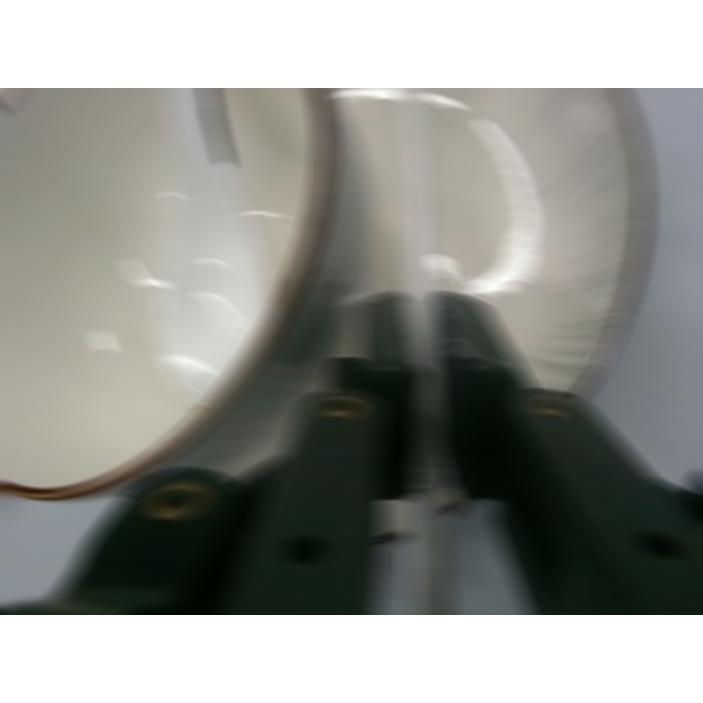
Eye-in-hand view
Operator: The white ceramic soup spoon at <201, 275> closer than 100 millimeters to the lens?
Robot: No
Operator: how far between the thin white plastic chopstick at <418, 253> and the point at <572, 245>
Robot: Approximately 40 millimeters
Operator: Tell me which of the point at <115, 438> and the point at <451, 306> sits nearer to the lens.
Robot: The point at <451, 306>
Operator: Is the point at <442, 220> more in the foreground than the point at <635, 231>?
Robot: No
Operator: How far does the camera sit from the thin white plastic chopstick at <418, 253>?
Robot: Approximately 114 millimeters
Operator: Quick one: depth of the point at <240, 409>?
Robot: Approximately 84 millimeters
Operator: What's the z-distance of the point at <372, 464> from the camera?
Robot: Approximately 63 millimeters
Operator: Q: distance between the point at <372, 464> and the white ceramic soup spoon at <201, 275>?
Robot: Approximately 96 millimeters
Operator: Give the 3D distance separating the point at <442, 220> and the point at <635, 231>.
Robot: Approximately 58 millimeters
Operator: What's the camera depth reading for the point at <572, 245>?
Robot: Approximately 117 millimeters
